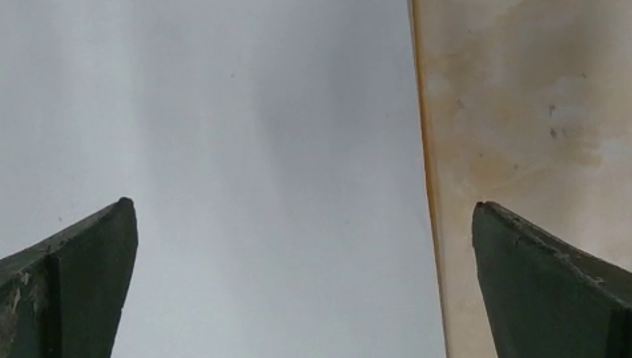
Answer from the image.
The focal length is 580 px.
- Distance, the spot at [173, 44] to the files @ [181, 49]? Measure in cm. Number only.
= 0.4
- Based on this photo, what's the distance between the spot at [591, 325] and the spot at [321, 108]? Measure in cm. Number only.
= 12.0
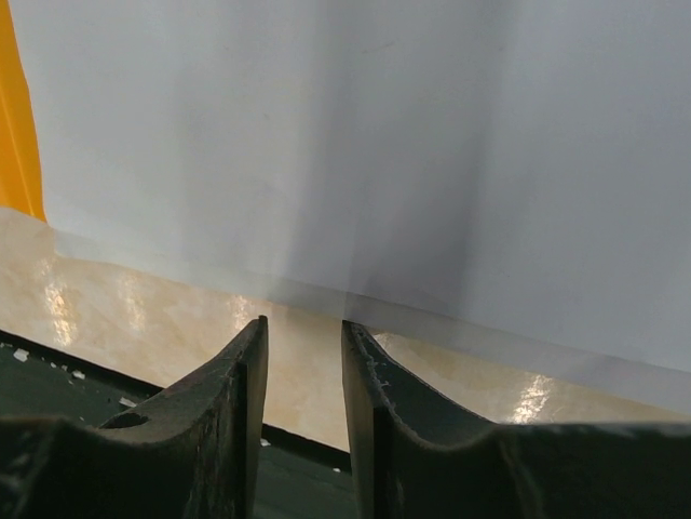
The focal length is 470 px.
- Distance, the spot at [58, 333] to the files @ [398, 141]? Measure in cm. Number only.
= 18.0
- Based on this photo, what's the distance between the spot at [571, 277] and the spot at [579, 61]? Measure in cm. Number only.
= 5.1
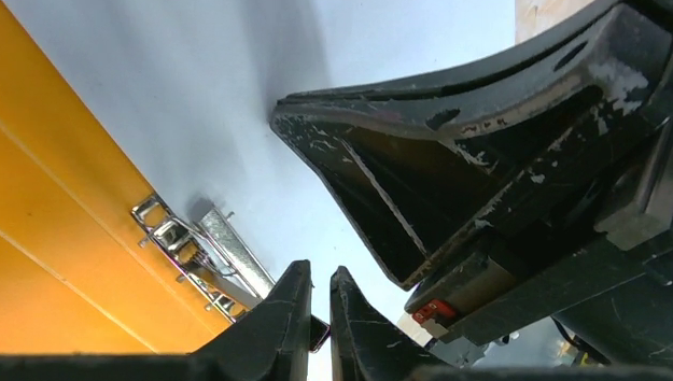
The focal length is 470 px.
- Distance, the spot at [181, 116] to the metal clip @ [198, 250]? Measure in cm. Number only.
= 5.4
- Based on this photo, what's the distance between the spot at [173, 137] and the spot at [332, 60]? Measure in cm. Number only.
= 7.3
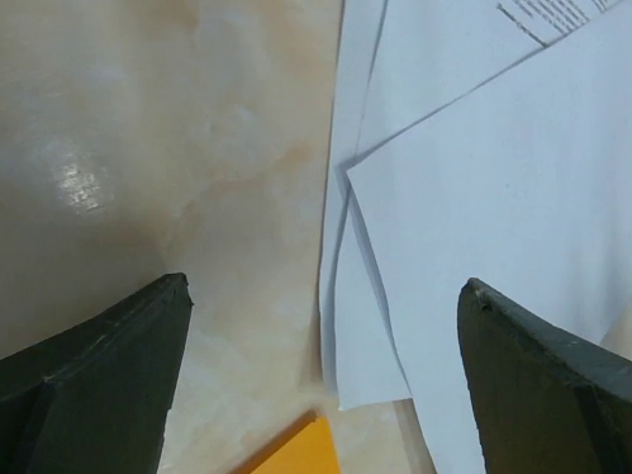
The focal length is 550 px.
- Distance, the spot at [528, 90] to the spot at [323, 459]? Measure in cm. Number only.
= 19.5
- Based on this photo, what's the distance between the files @ [513, 183] and the spot at [471, 141]? Measure in cm. Number only.
= 4.5
